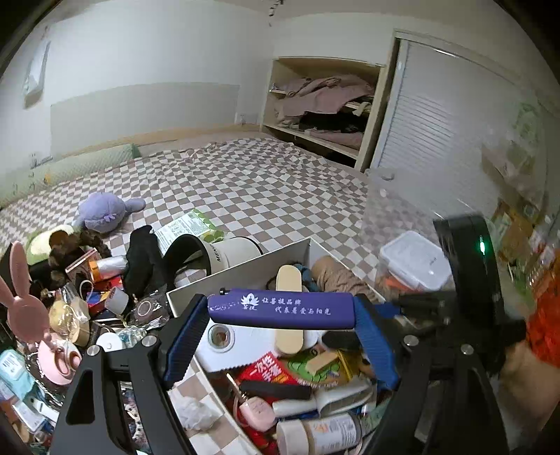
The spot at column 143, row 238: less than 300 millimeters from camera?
No

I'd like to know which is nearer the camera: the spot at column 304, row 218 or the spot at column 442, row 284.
Closer: the spot at column 442, row 284

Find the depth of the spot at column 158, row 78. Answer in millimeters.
746 millimeters or so.

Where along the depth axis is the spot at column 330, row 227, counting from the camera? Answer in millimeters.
I'd estimate 622 millimeters.

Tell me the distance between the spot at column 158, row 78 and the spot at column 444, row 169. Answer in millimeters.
Somewhere around 1434 millimeters.

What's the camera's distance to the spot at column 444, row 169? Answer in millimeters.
I'd say 684 millimeters.

